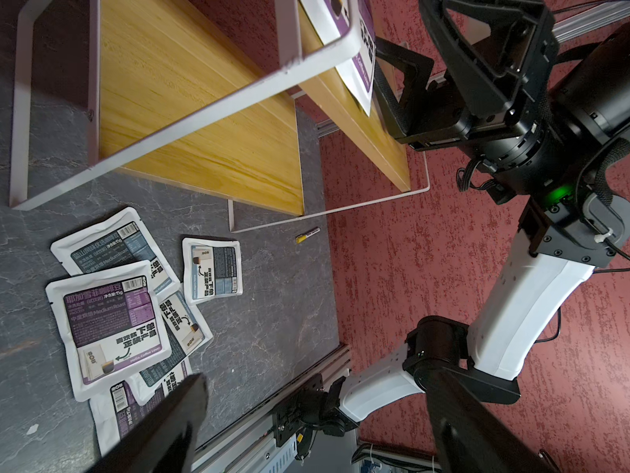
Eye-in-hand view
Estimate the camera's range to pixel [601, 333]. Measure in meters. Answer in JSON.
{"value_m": 0.610}
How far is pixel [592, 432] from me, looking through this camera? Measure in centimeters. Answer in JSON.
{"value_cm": 60.9}
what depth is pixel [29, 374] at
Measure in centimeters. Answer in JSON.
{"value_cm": 26.3}
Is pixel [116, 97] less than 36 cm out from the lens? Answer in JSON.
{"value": true}
